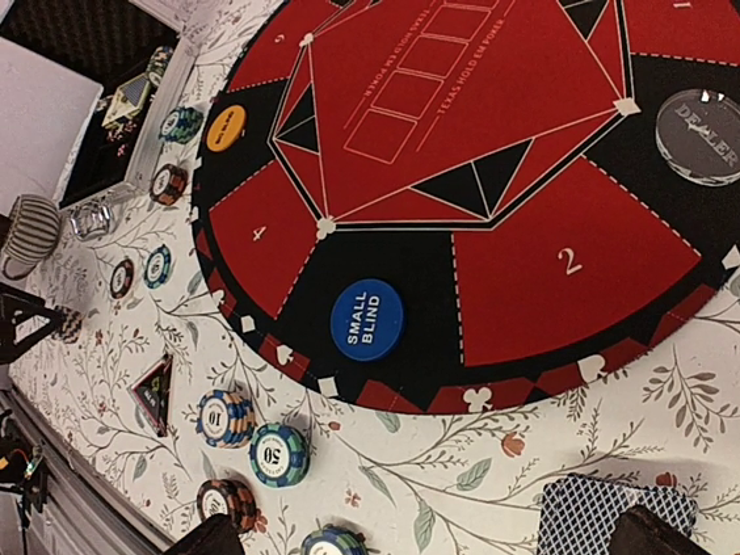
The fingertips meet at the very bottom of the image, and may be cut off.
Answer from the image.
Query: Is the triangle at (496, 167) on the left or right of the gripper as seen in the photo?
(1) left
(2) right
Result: 2
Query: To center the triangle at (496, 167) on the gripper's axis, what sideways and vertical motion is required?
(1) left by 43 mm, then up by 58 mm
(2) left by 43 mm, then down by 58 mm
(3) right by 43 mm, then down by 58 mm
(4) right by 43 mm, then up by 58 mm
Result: 4
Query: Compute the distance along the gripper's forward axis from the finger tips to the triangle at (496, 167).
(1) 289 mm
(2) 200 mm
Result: 2
